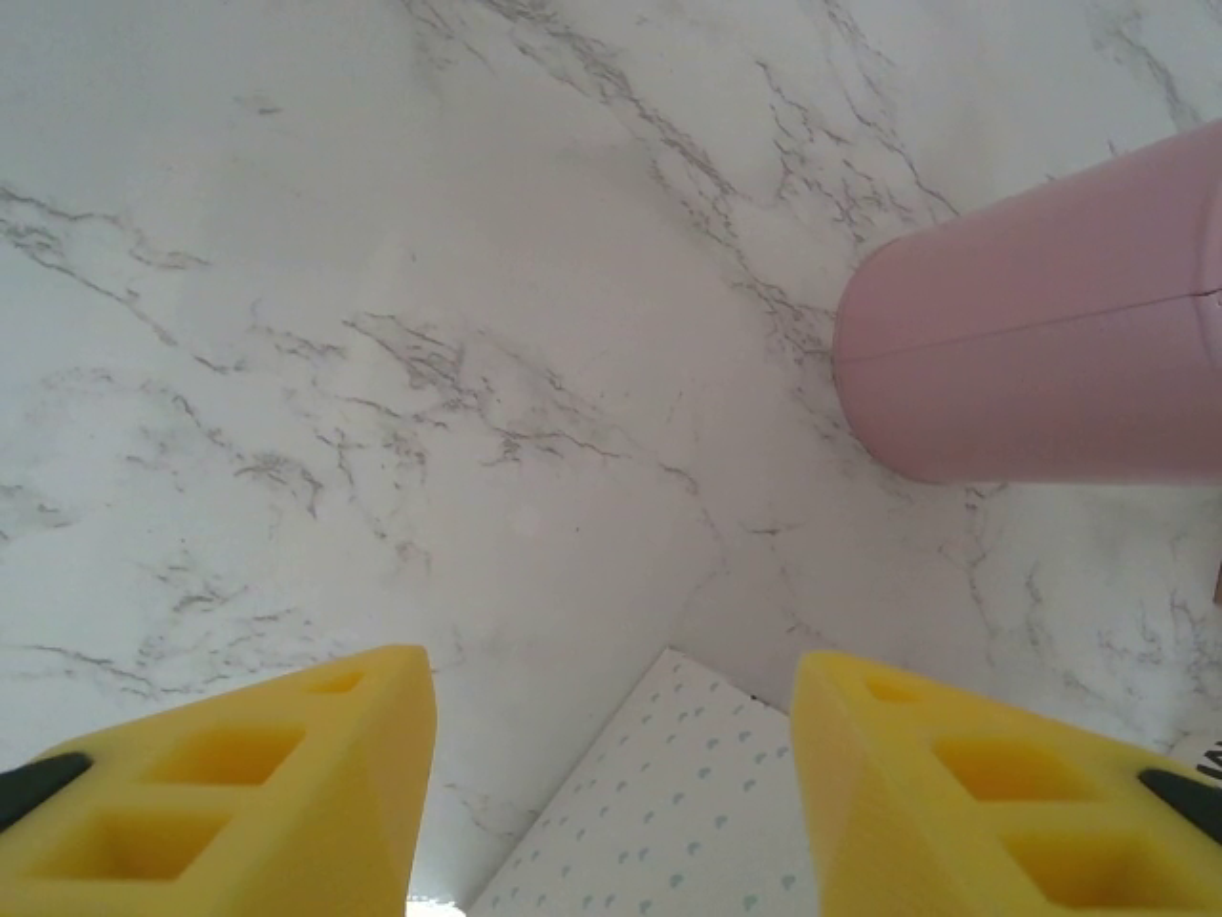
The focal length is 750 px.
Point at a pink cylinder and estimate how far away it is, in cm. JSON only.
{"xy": [1033, 339], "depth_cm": 21.5}
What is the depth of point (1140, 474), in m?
0.219
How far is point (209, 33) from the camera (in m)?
0.217
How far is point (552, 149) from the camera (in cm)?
25.5
